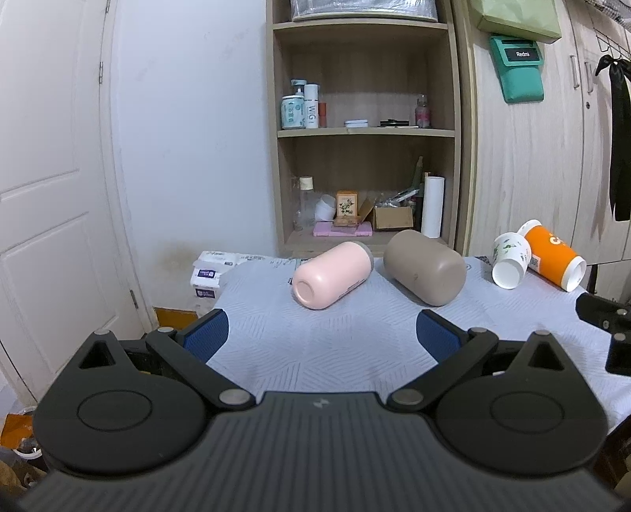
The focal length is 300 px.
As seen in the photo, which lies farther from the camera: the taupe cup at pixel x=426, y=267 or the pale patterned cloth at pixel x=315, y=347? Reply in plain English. That would be the taupe cup.
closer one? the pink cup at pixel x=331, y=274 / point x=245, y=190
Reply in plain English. That's the pink cup at pixel x=331, y=274.
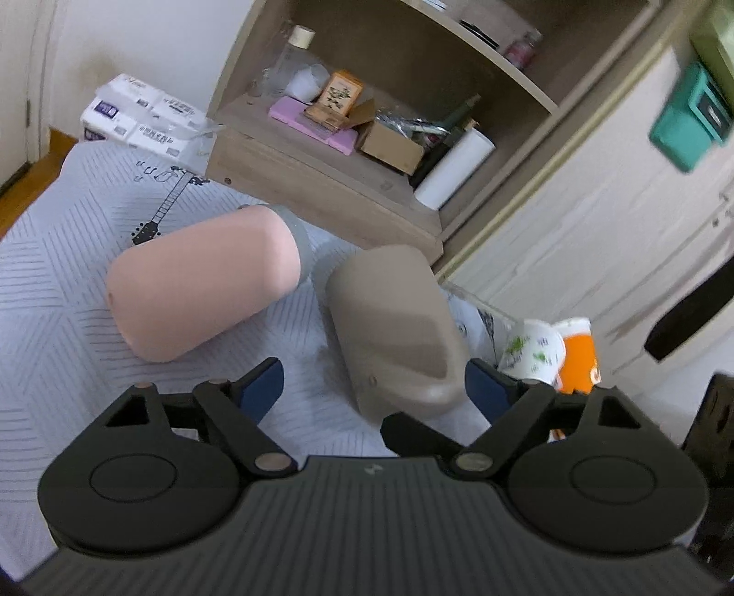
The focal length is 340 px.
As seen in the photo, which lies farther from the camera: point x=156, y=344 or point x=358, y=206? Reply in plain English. That would be point x=358, y=206.
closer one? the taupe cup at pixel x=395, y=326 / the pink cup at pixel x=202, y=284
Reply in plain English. That's the pink cup.
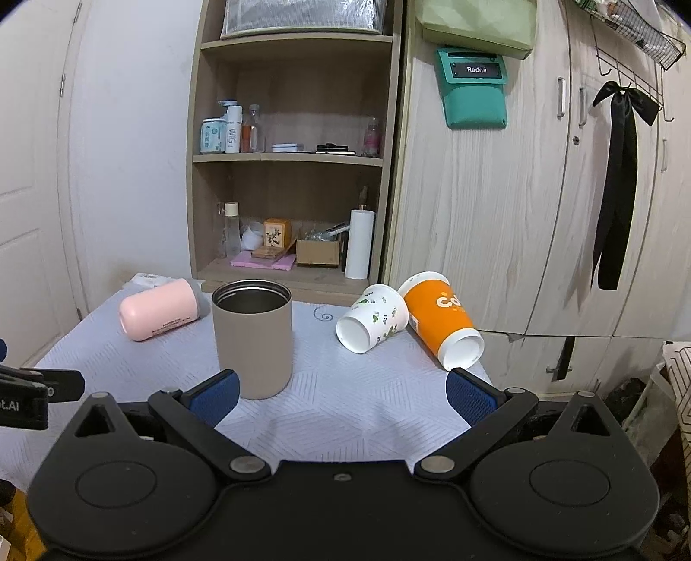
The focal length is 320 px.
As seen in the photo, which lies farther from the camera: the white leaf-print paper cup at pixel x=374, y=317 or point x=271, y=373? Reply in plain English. That would be the white leaf-print paper cup at pixel x=374, y=317.
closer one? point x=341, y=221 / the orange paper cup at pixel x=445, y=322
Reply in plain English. That's the orange paper cup at pixel x=445, y=322.
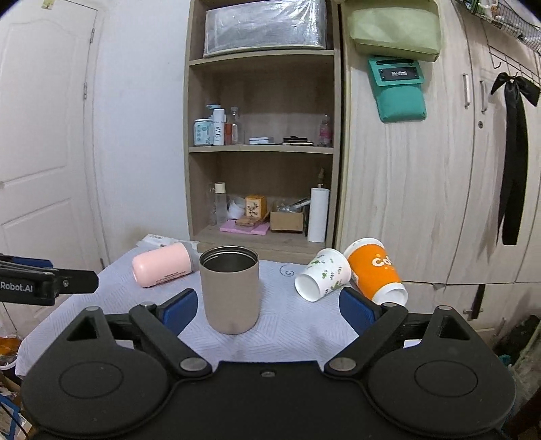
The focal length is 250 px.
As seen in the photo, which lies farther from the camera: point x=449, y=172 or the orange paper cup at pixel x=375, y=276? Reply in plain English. That would be point x=449, y=172.
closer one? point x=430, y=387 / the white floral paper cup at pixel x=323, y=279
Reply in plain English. That's point x=430, y=387.
